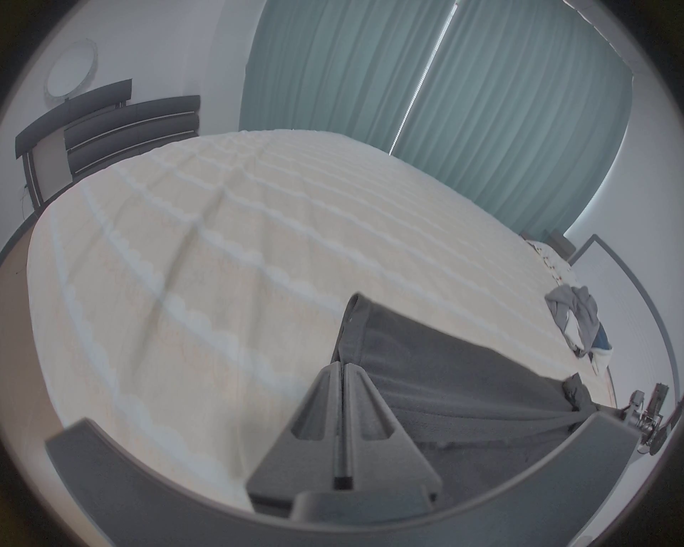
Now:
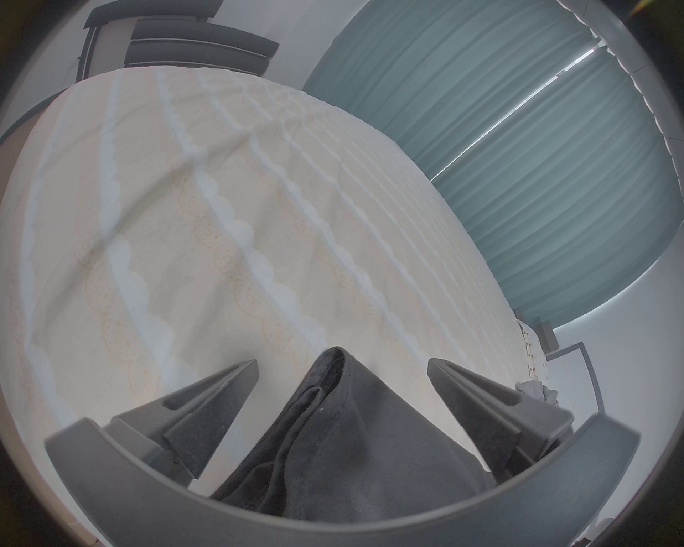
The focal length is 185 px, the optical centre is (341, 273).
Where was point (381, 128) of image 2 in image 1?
[325, 126]
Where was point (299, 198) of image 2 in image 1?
[283, 218]
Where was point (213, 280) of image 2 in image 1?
[249, 293]
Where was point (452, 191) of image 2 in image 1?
[414, 153]
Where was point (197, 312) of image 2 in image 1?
[247, 316]
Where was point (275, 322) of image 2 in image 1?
[302, 304]
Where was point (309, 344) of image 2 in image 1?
[332, 311]
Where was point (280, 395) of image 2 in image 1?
[325, 351]
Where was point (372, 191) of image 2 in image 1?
[337, 188]
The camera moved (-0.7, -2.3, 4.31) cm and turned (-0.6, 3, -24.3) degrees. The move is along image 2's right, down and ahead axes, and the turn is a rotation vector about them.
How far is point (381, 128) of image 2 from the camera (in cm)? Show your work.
Match in image 1: (325, 126)
Lens distortion: too large to triangulate
Depth by eye ≈ 122.5 cm
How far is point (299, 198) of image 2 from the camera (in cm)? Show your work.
Match in image 1: (283, 218)
Lens distortion: small
Corrected for the turn = (283, 218) rotated by (0.6, -3, 24.3) degrees = (301, 194)
Parallax in y = 194 − 198 = -4 px, too small to triangulate
Depth by eye ≈ 17.6 cm
